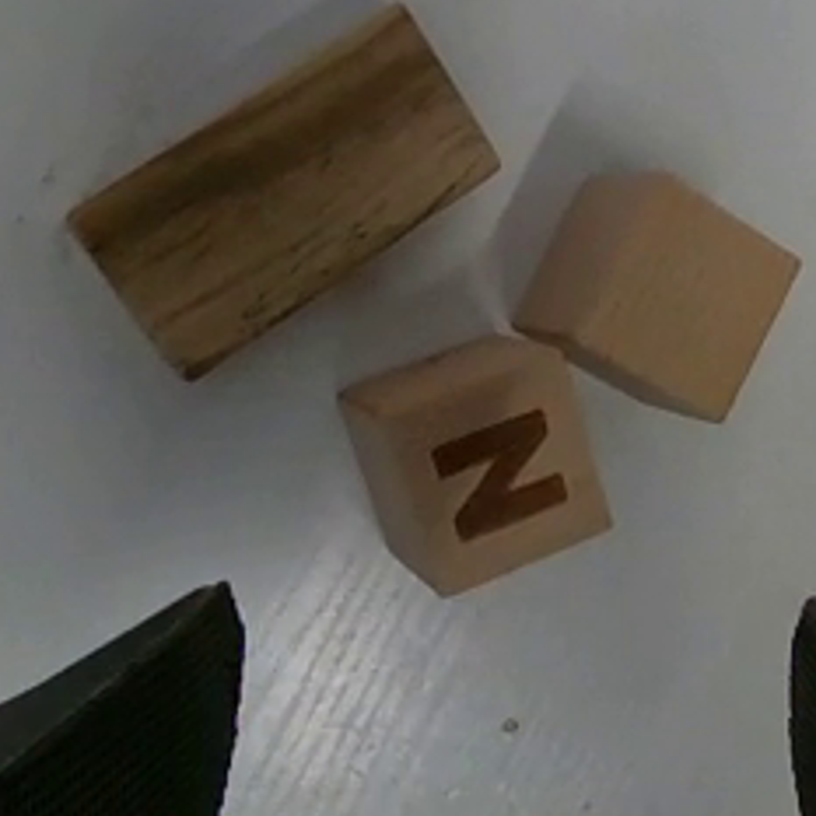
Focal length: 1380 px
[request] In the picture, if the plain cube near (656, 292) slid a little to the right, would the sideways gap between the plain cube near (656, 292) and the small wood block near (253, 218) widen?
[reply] yes
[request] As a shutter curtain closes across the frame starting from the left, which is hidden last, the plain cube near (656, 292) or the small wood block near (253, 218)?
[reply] the plain cube
